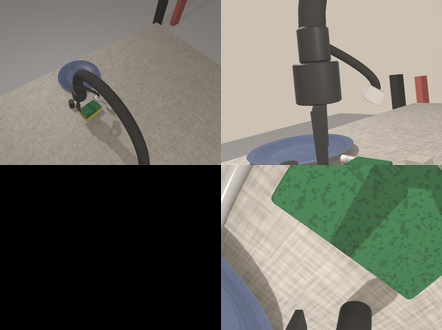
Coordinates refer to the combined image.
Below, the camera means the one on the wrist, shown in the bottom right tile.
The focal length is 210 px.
(1) How much is the distance from point column 260, row 320 to the sponge at column 380, row 201? Report lengths in inches. Round it. Write numbers in words.
Solution: seven inches
(2) Estimate how far from the lens the sponge at column 380, row 201 is. Report lengths in inches. Round it. Write numbers in words.
Solution: four inches
(3) Is point column 414, row 218 or is the marker at column 237, row 172 the farther one from the camera?
Solution: the marker at column 237, row 172
(4) Range to point column 354, row 180? Report lengths in inches. Round it. Write numbers in words.
Solution: four inches
(5) Roughly how far is the marker at column 237, row 172 from point column 307, row 297 in the actual scene? Report lengths in inches. Round it. Write numbers in words.
Solution: five inches
